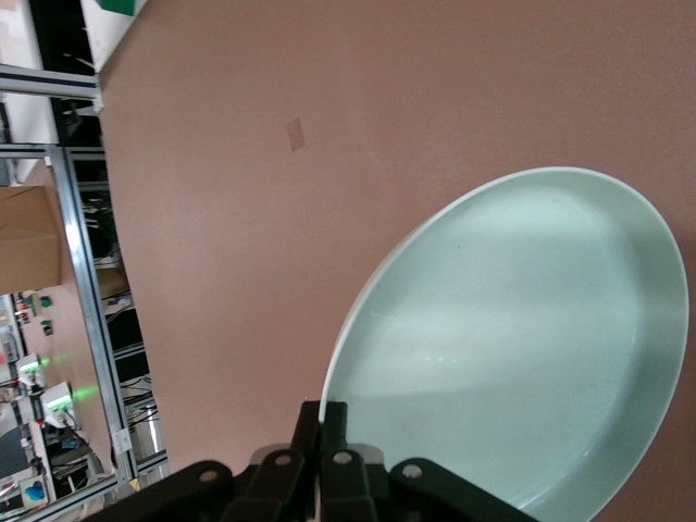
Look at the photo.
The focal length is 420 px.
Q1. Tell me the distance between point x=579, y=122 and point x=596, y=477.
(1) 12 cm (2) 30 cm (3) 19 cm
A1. 3

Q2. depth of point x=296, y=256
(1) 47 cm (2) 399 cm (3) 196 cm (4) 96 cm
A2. 1

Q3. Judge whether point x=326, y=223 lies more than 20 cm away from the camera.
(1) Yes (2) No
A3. 1

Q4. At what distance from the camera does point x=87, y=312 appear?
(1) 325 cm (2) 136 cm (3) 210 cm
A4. 2

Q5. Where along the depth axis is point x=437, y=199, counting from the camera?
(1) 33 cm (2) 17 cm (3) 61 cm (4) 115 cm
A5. 1

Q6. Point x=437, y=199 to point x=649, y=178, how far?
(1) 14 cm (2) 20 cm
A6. 1

